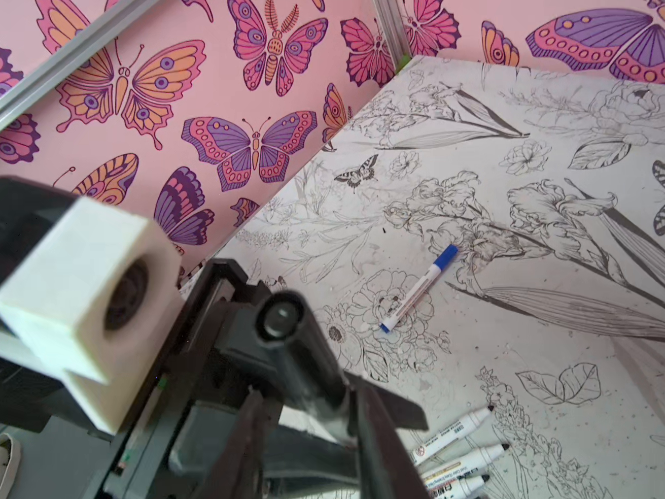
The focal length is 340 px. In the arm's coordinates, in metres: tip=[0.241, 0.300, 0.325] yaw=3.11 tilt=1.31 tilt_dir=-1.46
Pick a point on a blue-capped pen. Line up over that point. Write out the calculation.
Blue-capped pen: at (417, 287)
Where the gripper would land: (339, 435)
Error right in the image ≈ 0.007 m
Error up in the image ≈ 0.217 m
Image right, in the arm's axes = (cos(yaw), sin(yaw)) = (cos(3.11), sin(3.11)) = (-1.000, 0.032)
Image up, in the arm's axes = (-sin(yaw), cos(yaw)) = (-0.032, -1.000)
Move = error right * image right + error up * image up = 0.007 * (-1.000, 0.032) + 0.217 * (-0.032, -1.000) = (-0.014, -0.217) m
Goal = tip + move = (0.241, 0.300) + (-0.014, -0.217) = (0.227, 0.083) m
Length of the move = sqrt((-0.014)^2 + (-0.217)^2) = 0.217 m
Already lined up (within 0.02 m)? 0.217 >= 0.02, so no
